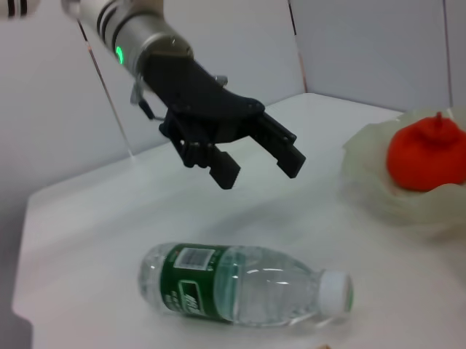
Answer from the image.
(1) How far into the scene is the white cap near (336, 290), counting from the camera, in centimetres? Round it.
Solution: 32 cm
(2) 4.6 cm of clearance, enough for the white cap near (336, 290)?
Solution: Yes
